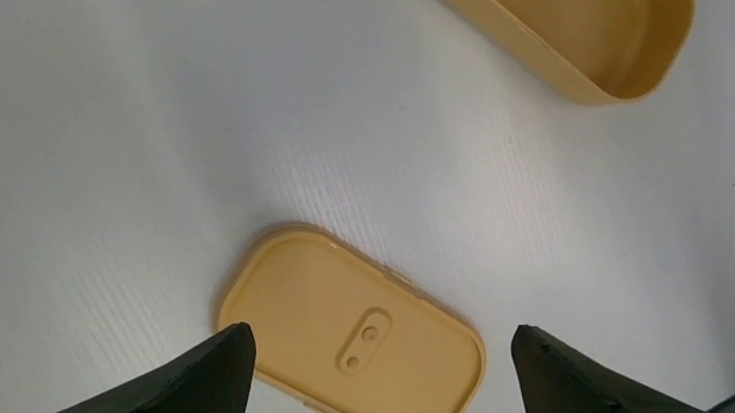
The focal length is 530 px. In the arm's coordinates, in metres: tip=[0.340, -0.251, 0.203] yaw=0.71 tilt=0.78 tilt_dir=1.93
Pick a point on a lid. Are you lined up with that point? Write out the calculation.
Lid: pixel (357, 343)
Going straight down, the gripper lands at: (293, 259)
Gap right in the picture: about 0.040 m
Gap up in the picture: about -0.056 m
Picture right, in the arm's axes = (cos(yaw), sin(yaw)) = (cos(0.71), sin(0.71)) = (0.758, 0.652)
Picture up, in the arm's axes = (-sin(yaw), cos(yaw)) = (-0.652, 0.758)
Move = gap right * picture right + gap up * picture up = 0.040 * (0.758, 0.652) + (-0.056) * (-0.652, 0.758) = (0.067, -0.016) m
New position = tip + move = (0.340, -0.251) + (0.067, -0.016) = (0.407, -0.267) m
Length of the move = sqrt(0.067^2 + (-0.016)^2) = 0.069 m
Lined up (within 0.02 m)? 0.069 >= 0.02, so no
